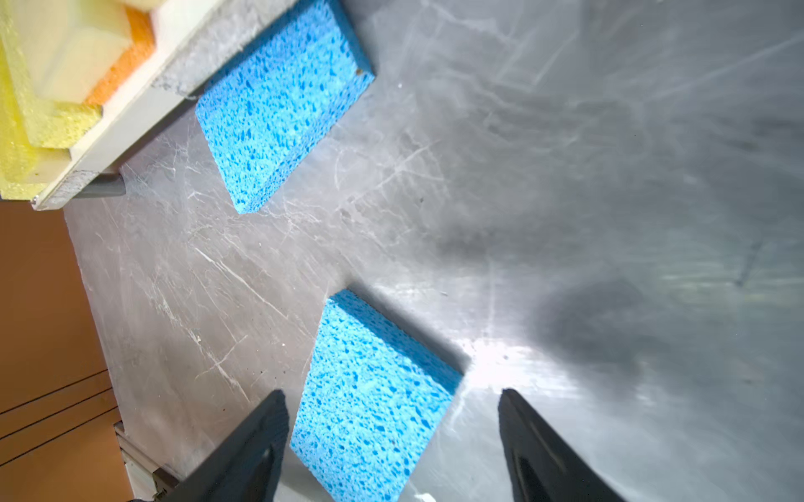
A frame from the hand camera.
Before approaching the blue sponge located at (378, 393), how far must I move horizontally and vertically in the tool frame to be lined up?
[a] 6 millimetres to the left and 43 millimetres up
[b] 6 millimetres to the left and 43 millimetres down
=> b
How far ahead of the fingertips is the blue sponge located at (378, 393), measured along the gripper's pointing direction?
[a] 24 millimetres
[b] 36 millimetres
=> b
